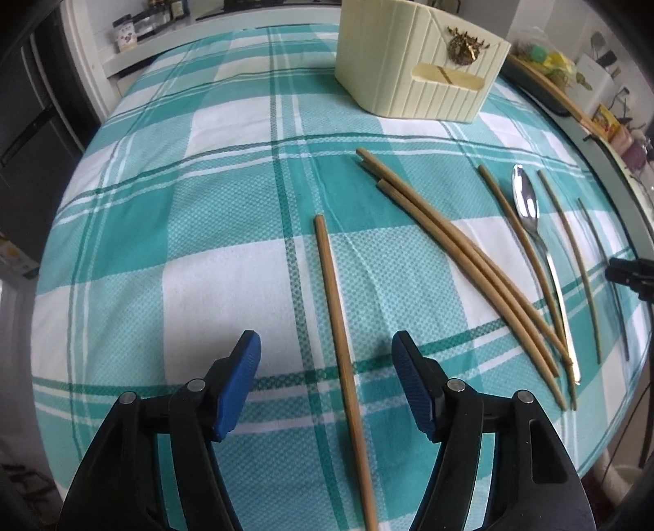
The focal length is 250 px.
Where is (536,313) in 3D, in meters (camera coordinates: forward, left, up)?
(0.132, -0.151, -0.031)

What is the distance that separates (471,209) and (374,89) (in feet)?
0.462

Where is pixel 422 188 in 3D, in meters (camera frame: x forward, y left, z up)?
(0.176, -0.075, 0.063)

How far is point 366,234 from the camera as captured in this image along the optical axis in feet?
0.503

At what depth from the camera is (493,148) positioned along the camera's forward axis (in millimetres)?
217

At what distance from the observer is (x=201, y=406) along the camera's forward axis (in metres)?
0.066

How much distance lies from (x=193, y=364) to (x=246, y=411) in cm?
3.8

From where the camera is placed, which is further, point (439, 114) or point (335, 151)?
point (439, 114)

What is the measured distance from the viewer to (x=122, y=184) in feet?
0.535

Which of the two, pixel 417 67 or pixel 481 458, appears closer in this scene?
pixel 481 458

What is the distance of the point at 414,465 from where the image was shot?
0.325ft

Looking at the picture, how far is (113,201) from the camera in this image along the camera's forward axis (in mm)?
155

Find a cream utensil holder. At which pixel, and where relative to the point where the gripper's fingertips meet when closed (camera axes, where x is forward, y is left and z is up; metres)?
(421,65), offset (0.026, -0.086, 0.217)

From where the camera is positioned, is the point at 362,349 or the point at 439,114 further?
the point at 439,114

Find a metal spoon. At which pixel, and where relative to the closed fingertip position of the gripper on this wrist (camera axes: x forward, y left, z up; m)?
(531,221), offset (0.036, -0.184, 0.079)

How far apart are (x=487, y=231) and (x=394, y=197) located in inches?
3.11

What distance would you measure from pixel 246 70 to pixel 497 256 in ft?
1.199

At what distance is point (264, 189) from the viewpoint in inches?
6.43

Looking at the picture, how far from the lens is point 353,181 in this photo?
0.172m
